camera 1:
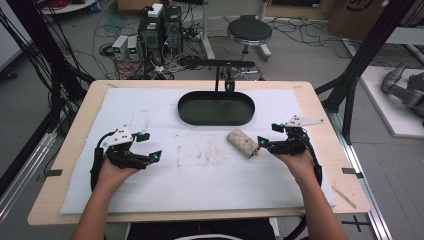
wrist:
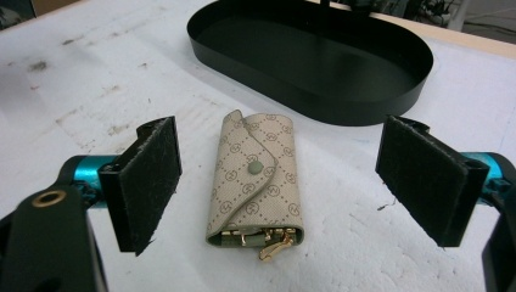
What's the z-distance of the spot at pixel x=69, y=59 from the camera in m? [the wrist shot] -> 0.369
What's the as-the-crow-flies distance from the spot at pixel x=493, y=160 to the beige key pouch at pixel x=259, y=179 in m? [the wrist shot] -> 0.120
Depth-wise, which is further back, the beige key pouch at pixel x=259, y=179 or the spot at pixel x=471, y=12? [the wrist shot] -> spot at pixel x=471, y=12
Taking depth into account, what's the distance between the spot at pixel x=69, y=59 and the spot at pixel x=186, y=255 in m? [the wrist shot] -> 0.350
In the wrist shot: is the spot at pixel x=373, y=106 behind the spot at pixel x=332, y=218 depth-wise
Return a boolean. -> True
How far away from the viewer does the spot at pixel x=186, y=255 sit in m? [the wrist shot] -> 0.176
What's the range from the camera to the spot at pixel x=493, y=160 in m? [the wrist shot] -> 0.080
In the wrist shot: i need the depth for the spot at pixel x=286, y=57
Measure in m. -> 0.319
